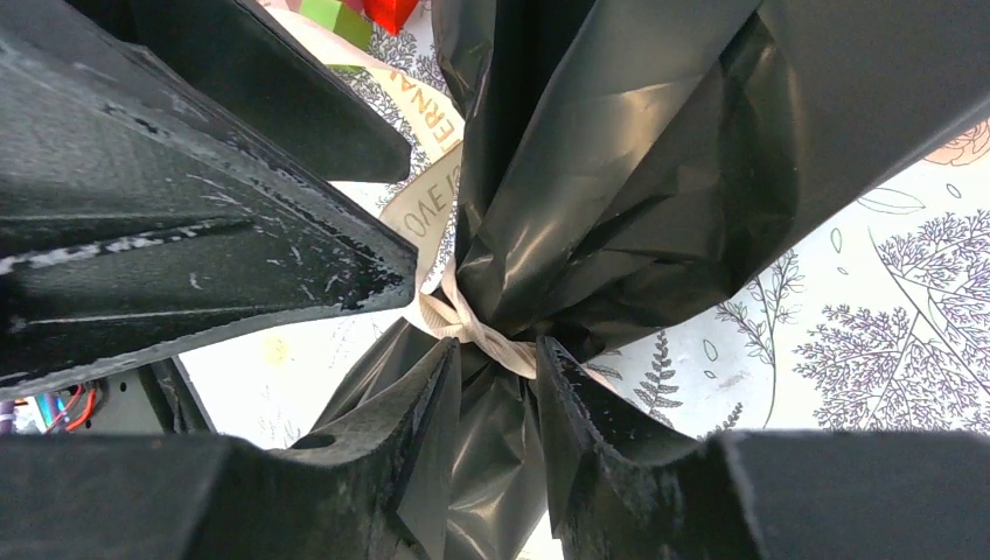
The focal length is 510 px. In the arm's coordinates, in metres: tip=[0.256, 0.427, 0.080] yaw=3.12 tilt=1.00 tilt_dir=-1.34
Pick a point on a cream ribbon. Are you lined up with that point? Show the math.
Cream ribbon: at (417, 210)
Where the gripper would land, going straight down: (497, 347)
Gap right in the picture ≈ -0.034 m
Gap up in the picture ≈ 0.047 m
Picture right, in the arm's axes = (cos(yaw), sin(yaw)) = (cos(3.12), sin(3.12)) = (-1.000, 0.022)
Picture up, in the arm's axes = (-sin(yaw), cos(yaw)) = (-0.022, -1.000)
Move = gap right · picture right + gap up · picture up = -0.034 · (-1.000, 0.022) + 0.047 · (-0.022, -1.000) = (0.033, -0.048) m
Target = tip + move = (0.256, 0.427) + (0.033, -0.048) = (0.289, 0.379) m
Distance to move = √(0.033² + (-0.048)²) = 0.058 m
Lined up (within 0.02 m)? 0.058 ≥ 0.02, so no
